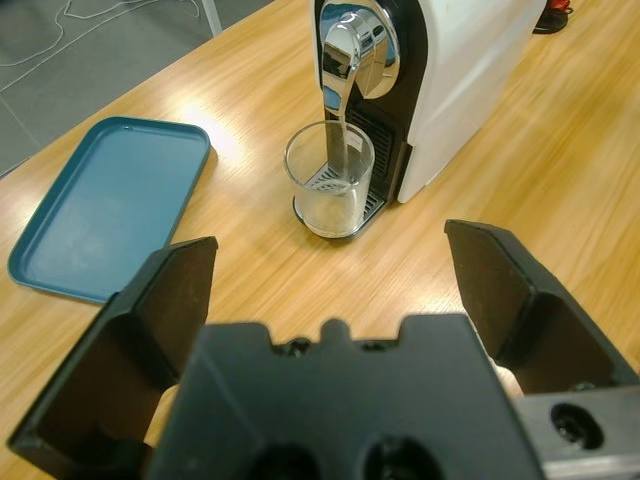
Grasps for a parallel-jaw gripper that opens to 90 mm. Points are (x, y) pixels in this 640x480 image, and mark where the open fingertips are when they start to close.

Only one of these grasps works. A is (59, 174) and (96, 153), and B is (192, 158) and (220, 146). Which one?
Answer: B

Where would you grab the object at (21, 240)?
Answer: [[57, 170], [83, 179]]

